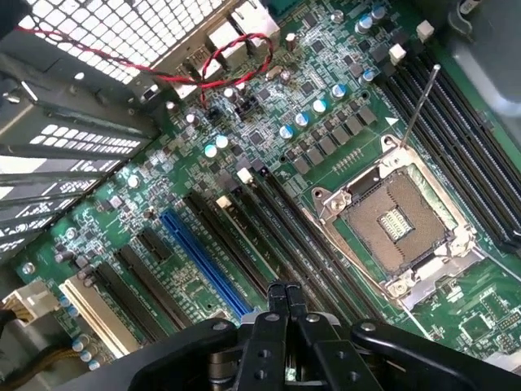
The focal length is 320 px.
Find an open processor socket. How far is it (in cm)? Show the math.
Position in the image: (397, 224)
Opposite edges: (365, 247), (444, 189)
Apparent size = sqrt((444 - 365)**2 + (247 - 189)**2) = 98 px
Physical size ~ 6.3 cm
Distance from the camera = focal length * physical size / apparent size = 320 * 6.3 / 98 = 20.6 cm
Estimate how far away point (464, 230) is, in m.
0.21
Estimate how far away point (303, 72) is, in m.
0.20
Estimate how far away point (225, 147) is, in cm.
20.8
